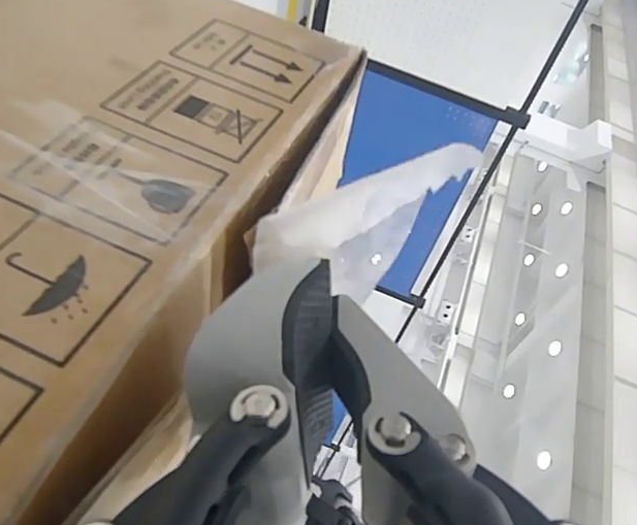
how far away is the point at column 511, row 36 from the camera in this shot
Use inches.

82.5 inches.

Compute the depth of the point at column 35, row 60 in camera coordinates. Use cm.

16.5 centimeters.

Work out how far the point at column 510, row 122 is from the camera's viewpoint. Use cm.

232.4 centimeters.

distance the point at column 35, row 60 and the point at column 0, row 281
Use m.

0.092 meters.

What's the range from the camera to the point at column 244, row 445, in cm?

8.4 centimeters.

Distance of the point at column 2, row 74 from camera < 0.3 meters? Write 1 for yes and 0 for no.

1

